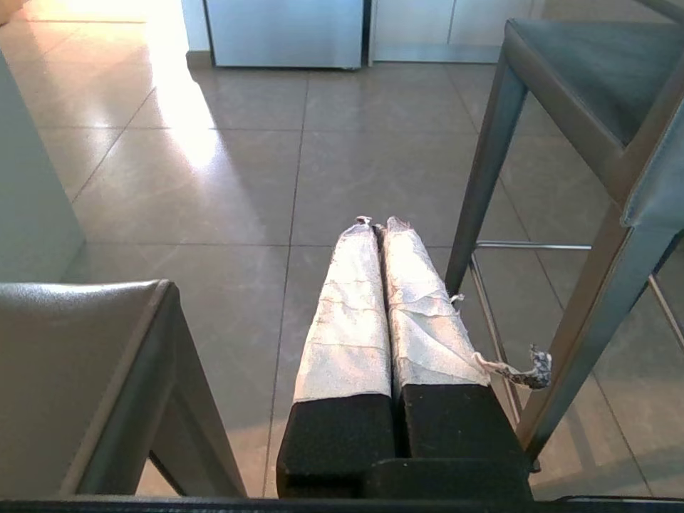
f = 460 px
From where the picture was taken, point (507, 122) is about 68 centimeters away.
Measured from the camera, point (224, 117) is 160 centimeters away.
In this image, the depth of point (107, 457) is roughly 17 centimeters.
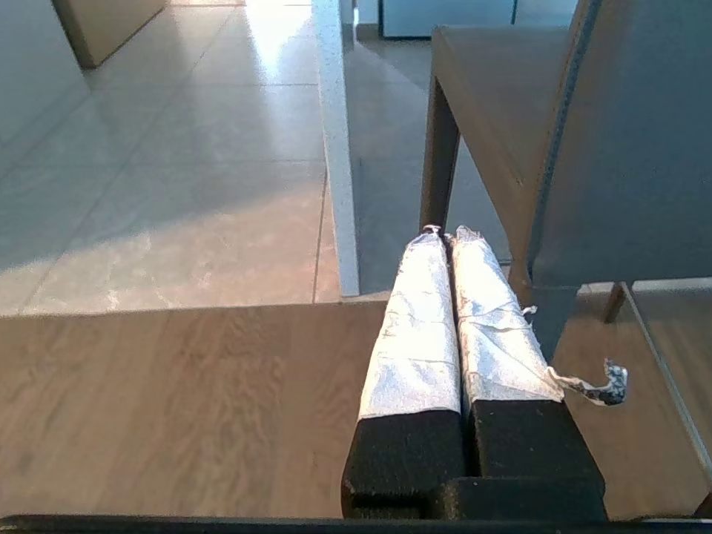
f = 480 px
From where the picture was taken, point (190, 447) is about 80 centimeters away.
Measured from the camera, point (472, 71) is 47 centimeters away.
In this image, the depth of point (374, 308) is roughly 100 centimeters.
